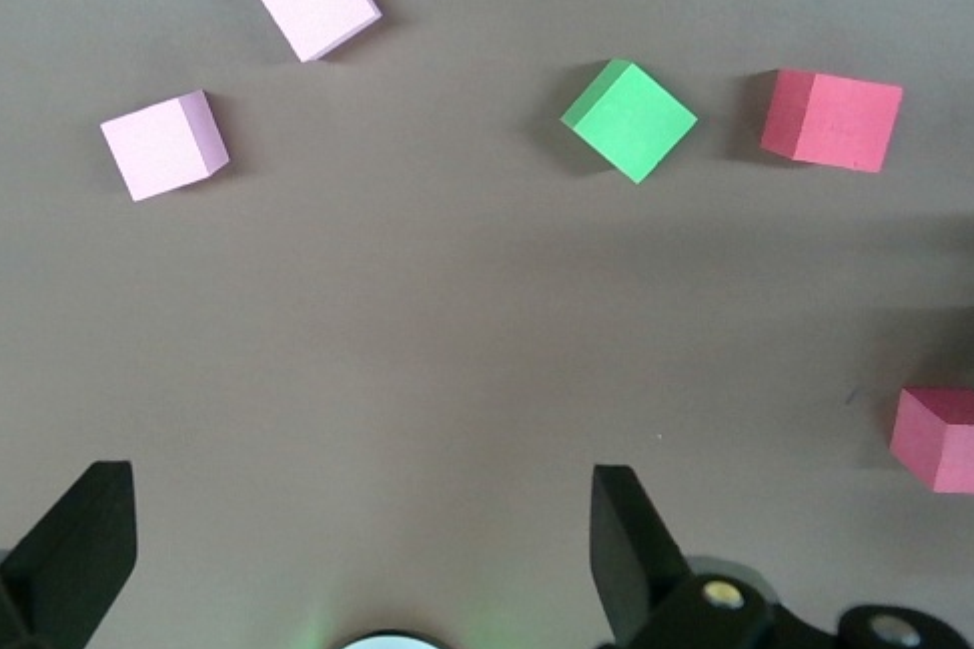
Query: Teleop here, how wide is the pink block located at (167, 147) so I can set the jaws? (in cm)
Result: 7.3
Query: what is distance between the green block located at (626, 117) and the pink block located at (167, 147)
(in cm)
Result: 32.1
